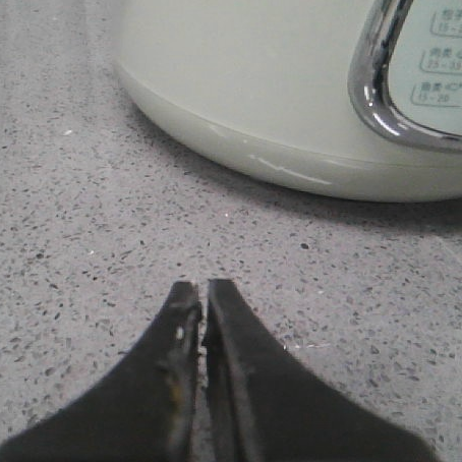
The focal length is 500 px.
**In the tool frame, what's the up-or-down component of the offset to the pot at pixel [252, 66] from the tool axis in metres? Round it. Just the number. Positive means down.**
-0.05

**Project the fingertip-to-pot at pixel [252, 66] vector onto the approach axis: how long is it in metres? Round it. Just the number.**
0.09

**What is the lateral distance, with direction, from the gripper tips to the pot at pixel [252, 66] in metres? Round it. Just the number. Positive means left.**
-0.02

